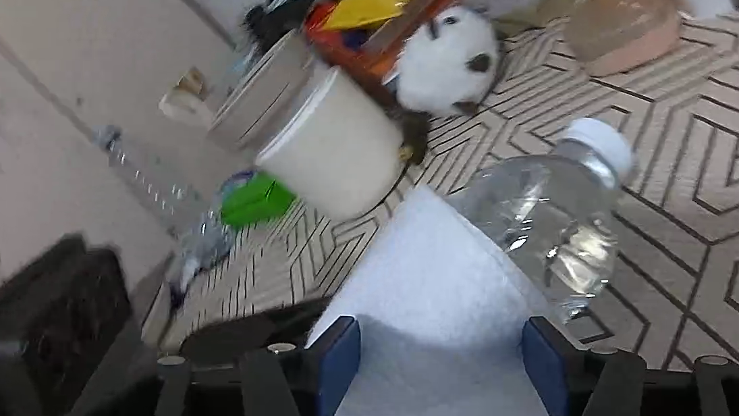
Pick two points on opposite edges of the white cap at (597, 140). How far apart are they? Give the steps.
Real size ≈ 2.9 cm
Opposite edges: (572, 122), (632, 165)
Size in pixels = √((632 − 572)² + (165 − 122)²) = 74 px
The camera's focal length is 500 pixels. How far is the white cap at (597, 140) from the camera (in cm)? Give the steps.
Distance = focal length × real size ÷ size in pixels = 500 × 2.9 ÷ 74 = 19.6 cm
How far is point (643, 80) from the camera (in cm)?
26.1
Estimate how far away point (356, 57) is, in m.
0.46
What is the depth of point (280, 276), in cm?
41.9
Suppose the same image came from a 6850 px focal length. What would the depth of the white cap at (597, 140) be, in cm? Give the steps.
Distance = focal length × real size ÷ size in pixels = 6850 × 2.9 ÷ 74 = 268.4 cm
